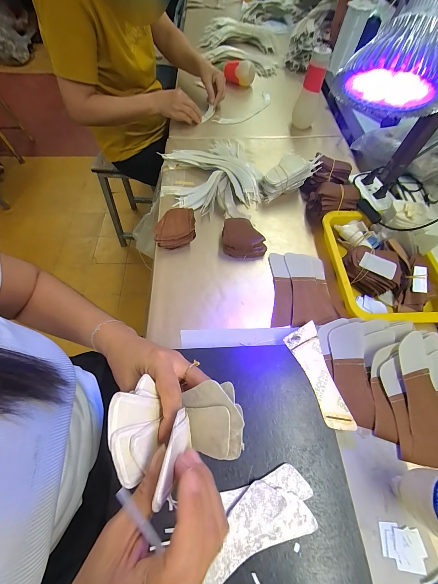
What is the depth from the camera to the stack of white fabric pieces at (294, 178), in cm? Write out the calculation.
Edges: (267, 202), (319, 154)
Physical size parallel to the image plane: about 17.0 cm
Size in pixels = sqrt((319 - 267)^2 + (202 - 154)^2) = 71 px
Focal length: about 230 px
Depth = focal length * physical size / size in pixels = 230 * 17.0 / 71 = 55.1 cm
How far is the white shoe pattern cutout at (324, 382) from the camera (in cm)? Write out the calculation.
Edges: (298, 328), (349, 430)
Physical size parallel to the image plane: about 17.9 cm
Size in pixels = sqrt((349 - 298)^2 + (430 - 328)^2) = 114 px
Depth = focal length * physical size / size in pixels = 230 * 17.9 / 114 = 36.1 cm
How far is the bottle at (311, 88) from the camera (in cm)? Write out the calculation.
Edges: (323, 46), (299, 130)
Physical size parallel to the image plane: about 25.1 cm
Size in pixels = sqrt((323 - 299)^2 + (130 - 46)^2) = 87 px
Depth = focal length * physical size / size in pixels = 230 * 25.1 / 87 = 66.4 cm
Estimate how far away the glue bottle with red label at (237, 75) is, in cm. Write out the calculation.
Edges: (223, 73), (255, 73)
Physical size parallel to the image plane: about 11.5 cm
Size in pixels = 255 - 223 = 32 px
Depth = focal length * physical size / size in pixels = 230 * 11.5 / 32 = 82.7 cm
